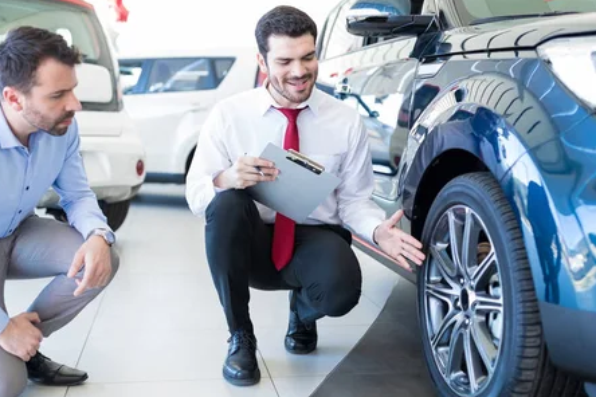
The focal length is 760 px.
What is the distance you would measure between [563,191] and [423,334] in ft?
2.60

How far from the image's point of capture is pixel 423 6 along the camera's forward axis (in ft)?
8.77

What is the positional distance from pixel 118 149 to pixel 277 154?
86.2 inches

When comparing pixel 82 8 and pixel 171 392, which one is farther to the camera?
pixel 82 8

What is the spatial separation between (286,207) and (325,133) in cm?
31

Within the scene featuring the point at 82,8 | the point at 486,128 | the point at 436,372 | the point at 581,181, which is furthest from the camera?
the point at 82,8

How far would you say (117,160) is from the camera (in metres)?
4.15

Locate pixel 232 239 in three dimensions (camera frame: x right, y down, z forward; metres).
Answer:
(-0.20, 0.13, 2.32)

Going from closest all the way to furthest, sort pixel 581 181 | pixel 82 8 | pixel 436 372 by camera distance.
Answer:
pixel 581 181, pixel 436 372, pixel 82 8

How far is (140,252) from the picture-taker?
4562mm

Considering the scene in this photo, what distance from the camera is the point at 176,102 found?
6.70 meters

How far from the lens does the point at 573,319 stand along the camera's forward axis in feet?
5.14

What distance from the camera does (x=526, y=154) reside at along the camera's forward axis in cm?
165

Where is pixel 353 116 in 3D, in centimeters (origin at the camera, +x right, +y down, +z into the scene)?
(19, -28, 254)

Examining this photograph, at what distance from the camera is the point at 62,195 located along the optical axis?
2.46m

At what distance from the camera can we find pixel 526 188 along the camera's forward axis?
5.43ft

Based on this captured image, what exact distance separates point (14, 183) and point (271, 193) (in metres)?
0.77

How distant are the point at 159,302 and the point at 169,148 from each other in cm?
346

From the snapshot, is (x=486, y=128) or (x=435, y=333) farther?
(x=435, y=333)

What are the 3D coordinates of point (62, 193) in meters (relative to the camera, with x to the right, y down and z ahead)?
(-0.77, -0.02, 2.45)

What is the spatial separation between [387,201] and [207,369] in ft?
2.75

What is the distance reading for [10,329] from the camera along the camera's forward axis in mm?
2059
